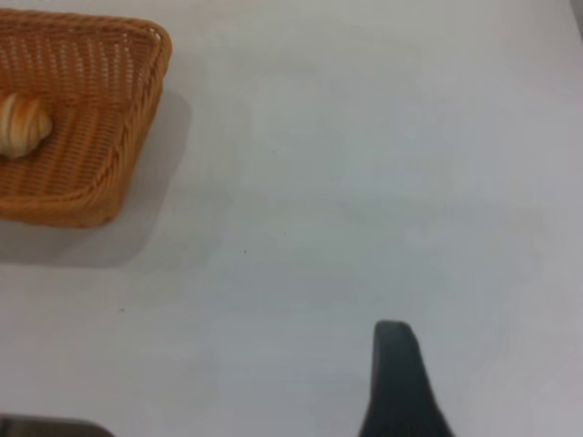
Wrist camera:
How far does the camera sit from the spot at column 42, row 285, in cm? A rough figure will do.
46 centimeters
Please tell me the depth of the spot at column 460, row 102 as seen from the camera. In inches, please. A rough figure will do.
22 inches
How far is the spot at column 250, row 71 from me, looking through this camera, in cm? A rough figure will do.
59 centimeters
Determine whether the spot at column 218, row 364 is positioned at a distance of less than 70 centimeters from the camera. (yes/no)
yes
